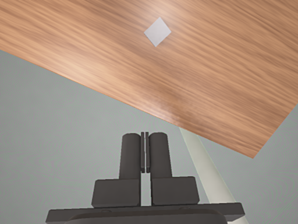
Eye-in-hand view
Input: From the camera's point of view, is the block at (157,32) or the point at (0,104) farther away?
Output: The point at (0,104)
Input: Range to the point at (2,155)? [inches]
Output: 54.4 inches
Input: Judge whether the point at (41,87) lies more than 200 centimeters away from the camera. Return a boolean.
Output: False
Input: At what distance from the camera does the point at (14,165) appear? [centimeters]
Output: 141.7 centimeters
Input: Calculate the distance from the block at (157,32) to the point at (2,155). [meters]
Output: 1.707 meters
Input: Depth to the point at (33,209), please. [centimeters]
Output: 159.1 centimeters
